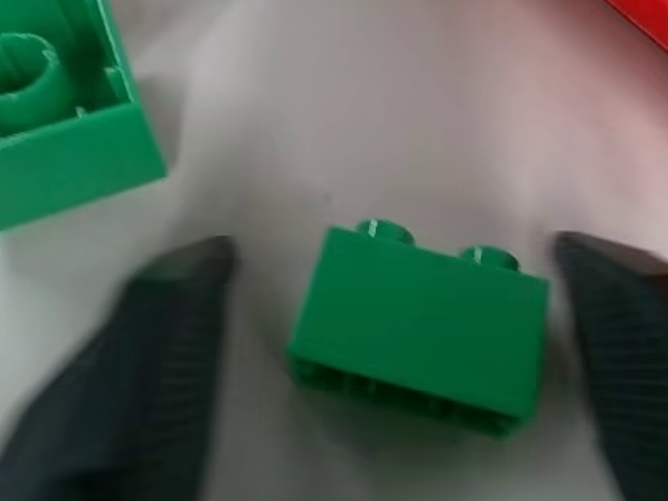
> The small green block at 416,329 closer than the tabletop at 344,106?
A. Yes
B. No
A
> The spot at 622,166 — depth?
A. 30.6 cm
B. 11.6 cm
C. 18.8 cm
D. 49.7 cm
B
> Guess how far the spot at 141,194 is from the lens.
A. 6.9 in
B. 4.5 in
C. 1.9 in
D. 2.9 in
B
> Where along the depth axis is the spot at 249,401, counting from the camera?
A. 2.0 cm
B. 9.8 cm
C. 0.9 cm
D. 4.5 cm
B
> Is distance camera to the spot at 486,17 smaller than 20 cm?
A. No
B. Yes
B
